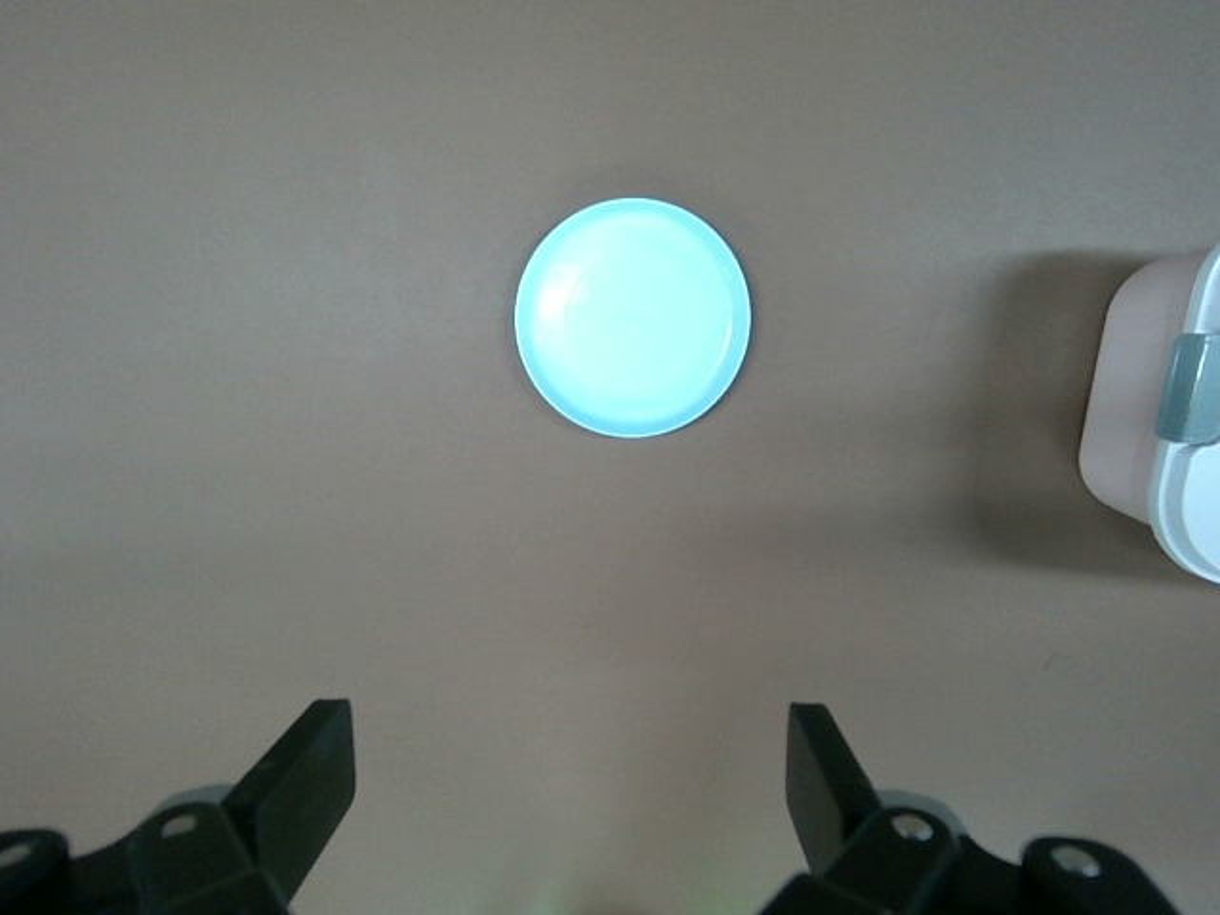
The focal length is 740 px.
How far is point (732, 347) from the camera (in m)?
0.587
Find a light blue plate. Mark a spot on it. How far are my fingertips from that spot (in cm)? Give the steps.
Where the fingertips would meet: at (569, 745), depth: about 16.4 cm
Light blue plate: at (633, 296), depth: about 59.1 cm
Ahead = object depth - fingertip depth = 59.1 - 16.4 = 42.7 cm
Right of the fingertips: about 2.5 cm
Down from the fingertips: about -19.7 cm
Distance = sqrt(ahead^2 + right^2 + down^2) = sqrt(42.7^2 + 2.5^2 + (-19.7)^2) = 47.1 cm
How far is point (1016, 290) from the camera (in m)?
0.580
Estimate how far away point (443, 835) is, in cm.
68.9
